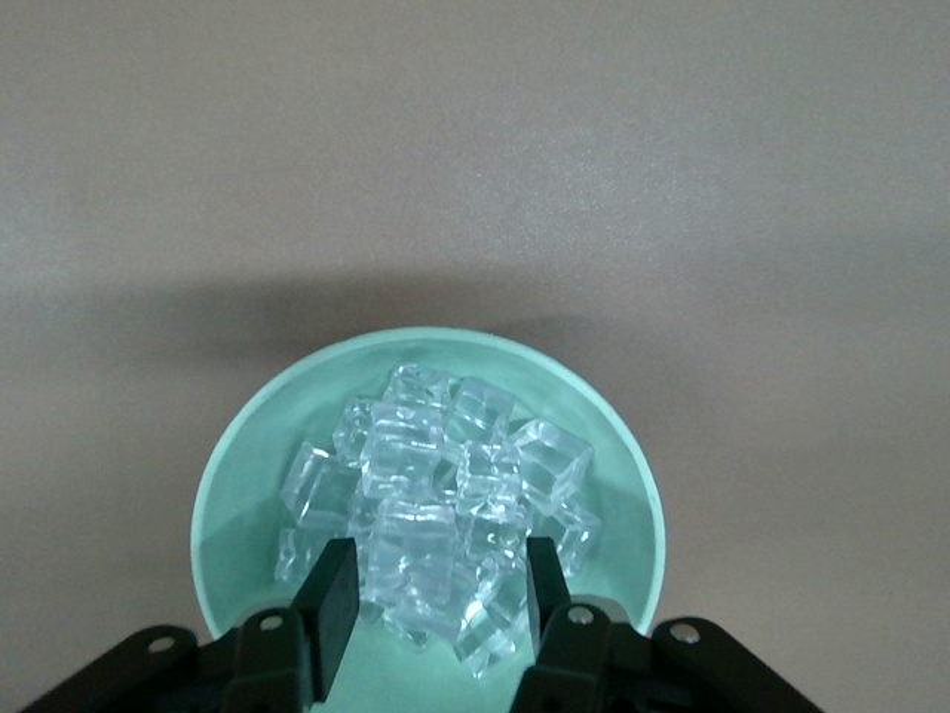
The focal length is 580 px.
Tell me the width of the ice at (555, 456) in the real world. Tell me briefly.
Approximately 2.7 cm.
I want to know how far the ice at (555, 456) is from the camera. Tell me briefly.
Approximately 18.8 cm.
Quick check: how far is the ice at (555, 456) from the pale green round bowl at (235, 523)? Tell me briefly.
~10.2 cm
